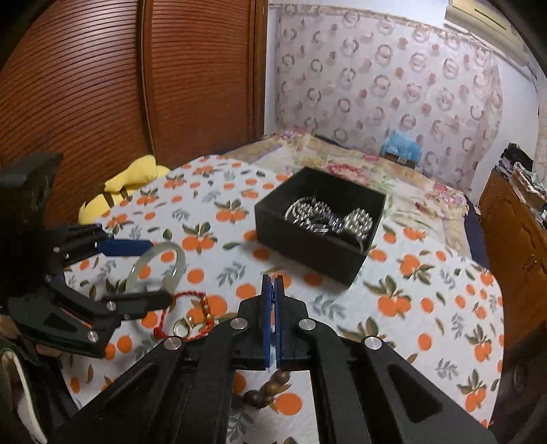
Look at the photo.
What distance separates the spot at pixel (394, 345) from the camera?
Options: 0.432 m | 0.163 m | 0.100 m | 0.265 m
0.163 m
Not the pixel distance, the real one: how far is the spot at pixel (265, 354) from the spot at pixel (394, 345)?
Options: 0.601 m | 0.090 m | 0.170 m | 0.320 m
0.170 m
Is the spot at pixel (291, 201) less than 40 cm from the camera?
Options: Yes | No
Yes
